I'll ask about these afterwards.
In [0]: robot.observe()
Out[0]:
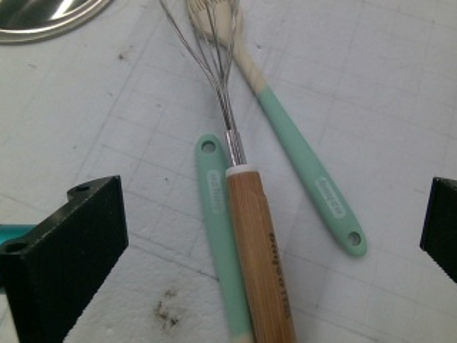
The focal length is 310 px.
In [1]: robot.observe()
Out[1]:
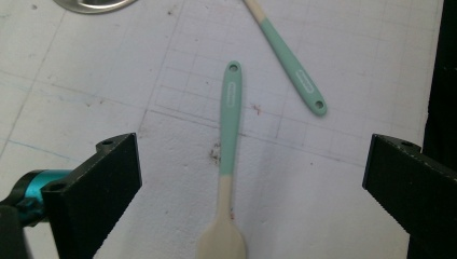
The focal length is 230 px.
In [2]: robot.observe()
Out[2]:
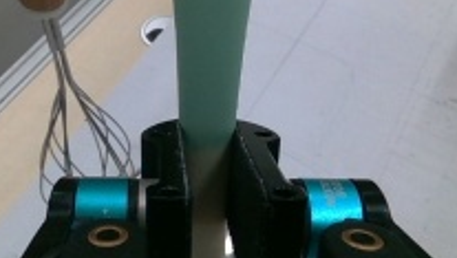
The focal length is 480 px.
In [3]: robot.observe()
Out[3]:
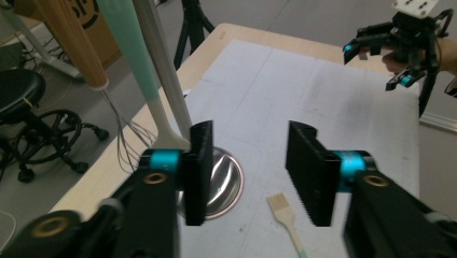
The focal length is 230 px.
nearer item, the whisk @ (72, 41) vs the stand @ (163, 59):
the whisk
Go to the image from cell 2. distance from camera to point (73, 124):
45 cm
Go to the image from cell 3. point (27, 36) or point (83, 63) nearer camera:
point (83, 63)
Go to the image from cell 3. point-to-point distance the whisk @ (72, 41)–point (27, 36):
185 cm
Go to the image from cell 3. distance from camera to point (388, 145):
46 cm
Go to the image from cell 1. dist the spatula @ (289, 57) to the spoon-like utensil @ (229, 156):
11 cm
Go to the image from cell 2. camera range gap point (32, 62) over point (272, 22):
70 cm
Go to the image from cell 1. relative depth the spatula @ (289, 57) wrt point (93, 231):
15 cm
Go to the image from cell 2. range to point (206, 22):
8 cm
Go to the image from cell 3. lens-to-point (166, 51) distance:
21 cm
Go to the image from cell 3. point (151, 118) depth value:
55 cm
